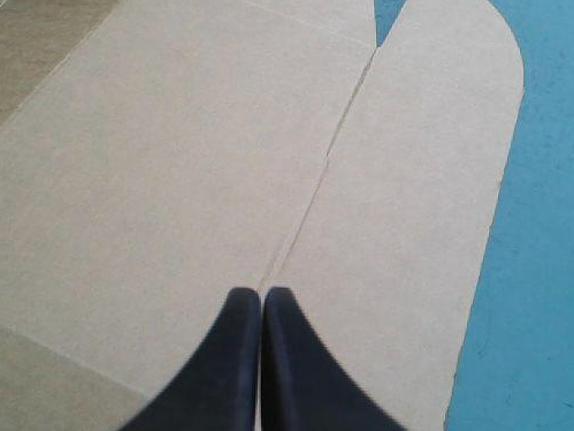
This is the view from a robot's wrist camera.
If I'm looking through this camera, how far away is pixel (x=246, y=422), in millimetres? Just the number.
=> 74
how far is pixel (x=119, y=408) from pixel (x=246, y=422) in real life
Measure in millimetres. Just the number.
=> 209
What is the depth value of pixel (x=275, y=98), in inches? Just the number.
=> 14.8
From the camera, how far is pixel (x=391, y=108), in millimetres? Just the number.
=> 377
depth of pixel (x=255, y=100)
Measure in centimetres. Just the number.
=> 37.2
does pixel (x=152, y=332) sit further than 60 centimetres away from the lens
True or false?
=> false
